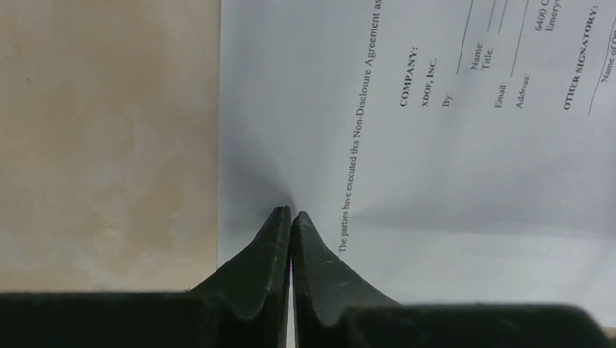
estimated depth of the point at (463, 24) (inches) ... 6
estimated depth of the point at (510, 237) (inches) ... 8
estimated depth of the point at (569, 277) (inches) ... 9
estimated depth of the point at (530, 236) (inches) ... 8
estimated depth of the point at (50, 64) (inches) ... 4
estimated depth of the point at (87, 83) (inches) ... 4
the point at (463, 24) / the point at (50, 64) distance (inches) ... 5
